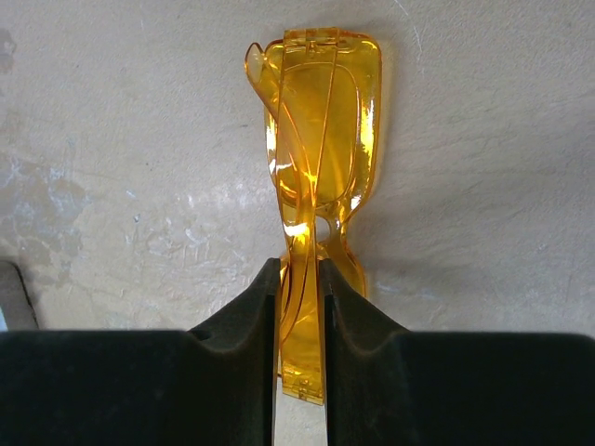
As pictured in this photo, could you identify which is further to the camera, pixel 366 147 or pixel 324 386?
pixel 324 386

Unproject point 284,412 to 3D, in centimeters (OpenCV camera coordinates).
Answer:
(-1.0, 9.7, 19.1)

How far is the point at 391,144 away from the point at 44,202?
7.70 inches

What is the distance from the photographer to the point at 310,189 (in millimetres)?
139

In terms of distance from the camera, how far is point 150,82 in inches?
6.48

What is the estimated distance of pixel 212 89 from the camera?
0.511ft

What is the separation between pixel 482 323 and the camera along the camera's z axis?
14.6 cm

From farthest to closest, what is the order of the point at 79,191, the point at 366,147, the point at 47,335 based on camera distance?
1. the point at 79,191
2. the point at 366,147
3. the point at 47,335

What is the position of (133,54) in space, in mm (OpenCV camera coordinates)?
(-77, -79, 164)

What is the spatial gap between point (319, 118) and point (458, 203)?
0.200ft

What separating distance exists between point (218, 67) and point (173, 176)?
0.06 m

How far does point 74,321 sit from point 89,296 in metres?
0.03

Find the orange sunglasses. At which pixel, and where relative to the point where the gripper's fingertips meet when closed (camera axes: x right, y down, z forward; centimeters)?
(321,121), offset (0.7, -5.4, -2.0)

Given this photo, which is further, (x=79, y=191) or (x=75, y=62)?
(x=79, y=191)

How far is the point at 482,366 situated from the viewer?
32 millimetres

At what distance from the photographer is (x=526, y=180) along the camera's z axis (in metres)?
0.13

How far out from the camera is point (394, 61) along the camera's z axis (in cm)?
13.1

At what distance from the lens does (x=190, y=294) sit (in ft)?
0.62
